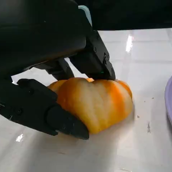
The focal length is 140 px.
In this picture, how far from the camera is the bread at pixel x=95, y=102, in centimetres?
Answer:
13 centimetres
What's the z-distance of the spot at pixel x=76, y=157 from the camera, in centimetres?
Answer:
13 centimetres
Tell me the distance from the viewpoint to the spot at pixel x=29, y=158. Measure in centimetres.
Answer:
14 centimetres
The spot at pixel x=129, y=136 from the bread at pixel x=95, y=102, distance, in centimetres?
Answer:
5 centimetres
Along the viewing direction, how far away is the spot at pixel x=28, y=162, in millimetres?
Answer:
137 millimetres
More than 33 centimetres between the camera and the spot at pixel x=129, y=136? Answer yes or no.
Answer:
no
